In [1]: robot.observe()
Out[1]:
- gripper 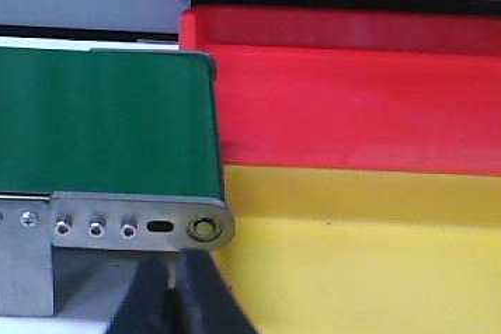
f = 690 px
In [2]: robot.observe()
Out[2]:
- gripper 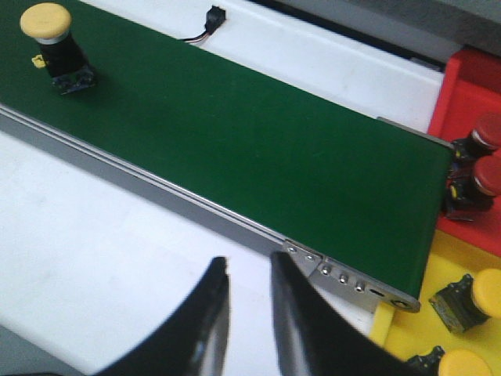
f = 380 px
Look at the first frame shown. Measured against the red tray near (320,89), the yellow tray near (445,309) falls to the right in the image.
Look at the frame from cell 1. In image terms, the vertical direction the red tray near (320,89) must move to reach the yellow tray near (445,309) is down.
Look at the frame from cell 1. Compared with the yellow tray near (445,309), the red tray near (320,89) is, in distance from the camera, farther.
